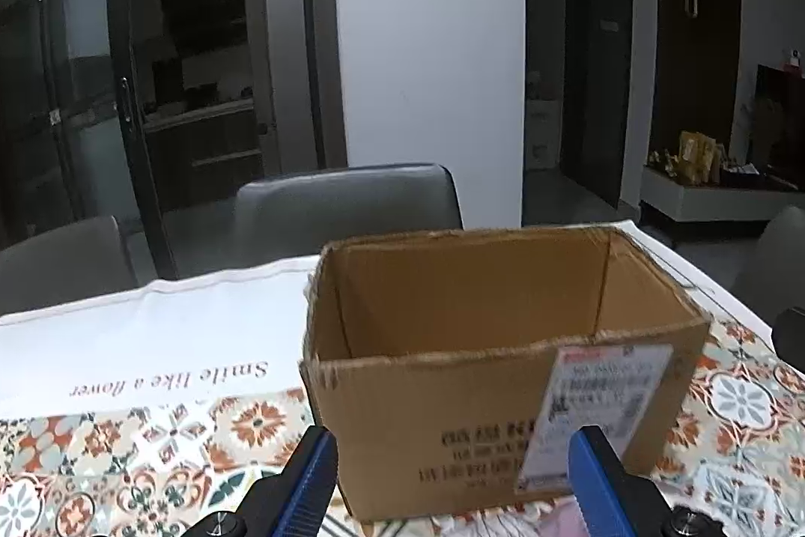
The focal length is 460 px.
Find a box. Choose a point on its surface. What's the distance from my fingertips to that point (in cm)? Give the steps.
Where the fingertips would meet: at (451, 437), depth ≈ 13.1 cm
Box: at (435, 339), depth ≈ 39.0 cm
Ahead = object depth - fingertip depth = 39.0 - 13.1 = 25.9 cm
Right of the fingertips ≈ -1.4 cm
Down from the fingertips ≈ -1.6 cm
Straight-line distance = sqrt(ahead^2 + right^2 + down^2) = sqrt(25.9^2 + (-1.4)^2 + (-1.6)^2) = 26.0 cm
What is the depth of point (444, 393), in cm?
23.4
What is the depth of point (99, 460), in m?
0.33
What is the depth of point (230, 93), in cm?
291.2
